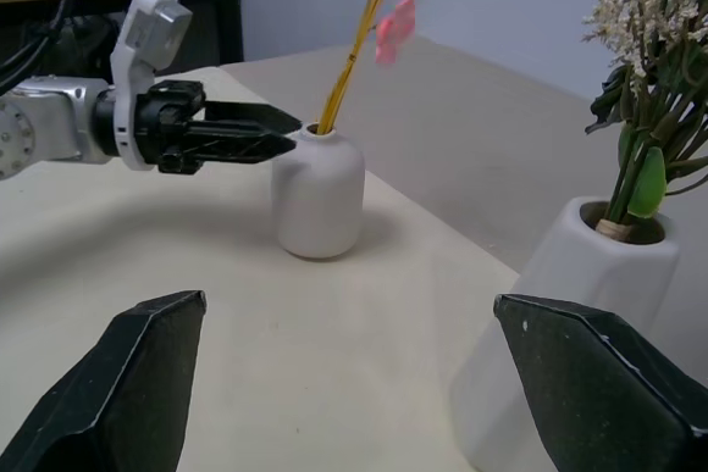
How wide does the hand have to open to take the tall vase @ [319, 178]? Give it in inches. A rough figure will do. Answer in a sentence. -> To fit around the tall vase @ [319, 178], the fingers should spread 3 in.
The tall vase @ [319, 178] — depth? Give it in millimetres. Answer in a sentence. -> In this image, the depth of the tall vase @ [319, 178] is roughly 334 mm.
